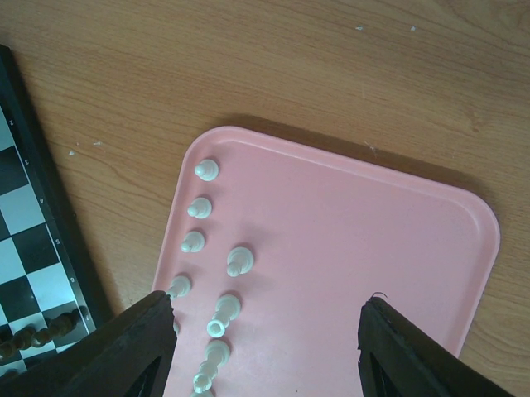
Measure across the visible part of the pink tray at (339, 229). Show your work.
Physical span ≈ 22.2 cm
Edge pixels: (161, 251), (469, 327)
Span in the image = √((469 − 161)² + (327 − 251)²) = 317 px
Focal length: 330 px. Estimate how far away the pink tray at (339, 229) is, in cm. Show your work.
Depth = focal length × physical span / span in the image = 330 × 22.2 / 317 = 23.1 cm
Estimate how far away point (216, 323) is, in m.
0.212
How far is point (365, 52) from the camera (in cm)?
22.3
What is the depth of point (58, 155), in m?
0.259
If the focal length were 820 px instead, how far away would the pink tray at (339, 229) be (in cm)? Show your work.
Depth = focal length × physical span / span in the image = 820 × 22.2 / 317 = 57.4 cm
